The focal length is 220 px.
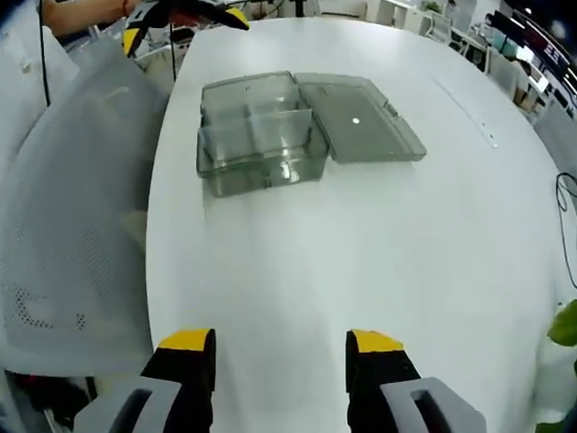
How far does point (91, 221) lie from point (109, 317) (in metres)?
0.096

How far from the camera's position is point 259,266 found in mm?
179

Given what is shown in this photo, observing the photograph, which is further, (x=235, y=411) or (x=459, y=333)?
(x=459, y=333)

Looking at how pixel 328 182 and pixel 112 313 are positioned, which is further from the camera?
pixel 328 182

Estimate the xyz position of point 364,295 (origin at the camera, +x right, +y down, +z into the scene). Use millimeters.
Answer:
(64, 65, 167)

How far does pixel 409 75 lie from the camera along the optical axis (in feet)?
1.160

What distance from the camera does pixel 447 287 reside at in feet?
0.545

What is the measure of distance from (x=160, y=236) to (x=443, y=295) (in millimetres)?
283

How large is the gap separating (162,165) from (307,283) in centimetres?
21.5

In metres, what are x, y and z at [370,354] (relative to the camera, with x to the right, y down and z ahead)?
(0.034, 0.055, 0.073)

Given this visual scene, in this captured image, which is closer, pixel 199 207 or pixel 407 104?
pixel 199 207

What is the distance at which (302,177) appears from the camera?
0.672 ft

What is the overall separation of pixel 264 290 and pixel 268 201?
0.082 meters

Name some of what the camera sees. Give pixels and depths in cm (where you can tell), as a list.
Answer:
- mesh chair (73,219)
- box (254,140): 21.5 cm

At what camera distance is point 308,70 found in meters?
0.331

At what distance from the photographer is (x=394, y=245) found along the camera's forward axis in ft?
0.612

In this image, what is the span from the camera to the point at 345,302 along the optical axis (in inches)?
6.50

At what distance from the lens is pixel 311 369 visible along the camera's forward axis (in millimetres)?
141
